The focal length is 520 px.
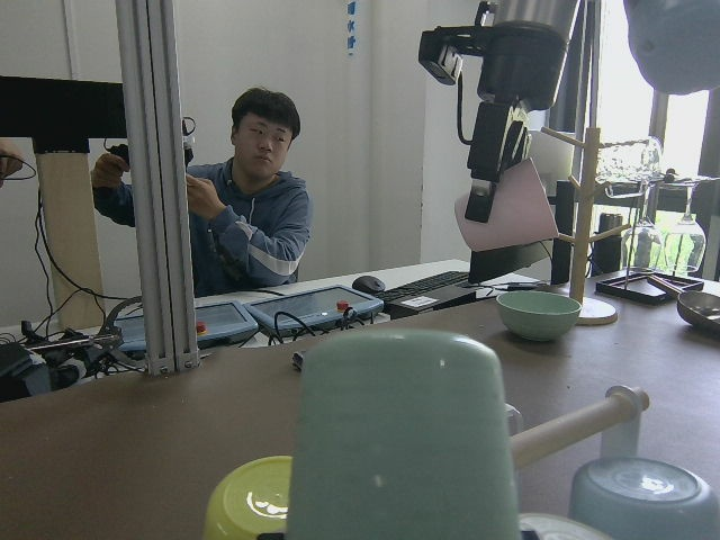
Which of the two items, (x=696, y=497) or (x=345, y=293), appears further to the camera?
(x=345, y=293)

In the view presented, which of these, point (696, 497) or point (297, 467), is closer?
point (297, 467)

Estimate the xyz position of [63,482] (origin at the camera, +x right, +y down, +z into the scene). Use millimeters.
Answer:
(-275, 193, 482)

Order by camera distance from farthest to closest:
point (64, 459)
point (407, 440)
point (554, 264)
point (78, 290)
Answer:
point (554, 264)
point (78, 290)
point (64, 459)
point (407, 440)

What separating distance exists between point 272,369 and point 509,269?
0.657 meters

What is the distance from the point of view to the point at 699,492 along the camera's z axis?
0.218 meters

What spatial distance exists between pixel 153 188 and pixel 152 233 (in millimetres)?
57

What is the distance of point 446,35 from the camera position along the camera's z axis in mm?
497

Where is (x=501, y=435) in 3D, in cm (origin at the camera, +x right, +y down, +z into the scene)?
(2.9, 3.3, 10.7)

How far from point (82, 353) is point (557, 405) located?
2.659 ft

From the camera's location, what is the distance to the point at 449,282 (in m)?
1.503

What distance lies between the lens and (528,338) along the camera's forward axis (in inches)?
33.64

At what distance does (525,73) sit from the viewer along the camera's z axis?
474 mm

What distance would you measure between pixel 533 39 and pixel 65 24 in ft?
7.893

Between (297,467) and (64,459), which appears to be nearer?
(297,467)

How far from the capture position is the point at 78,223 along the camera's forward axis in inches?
45.68

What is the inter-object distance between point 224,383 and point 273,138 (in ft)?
3.107

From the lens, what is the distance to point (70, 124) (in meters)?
1.113

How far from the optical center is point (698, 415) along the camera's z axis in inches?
24.08

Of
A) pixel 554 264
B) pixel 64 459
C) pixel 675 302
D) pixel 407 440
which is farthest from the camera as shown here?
pixel 554 264

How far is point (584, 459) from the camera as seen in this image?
525 millimetres

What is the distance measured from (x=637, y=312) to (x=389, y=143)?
5.893 feet

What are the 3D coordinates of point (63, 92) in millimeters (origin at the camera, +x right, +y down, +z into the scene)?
(-623, -379, 1095)
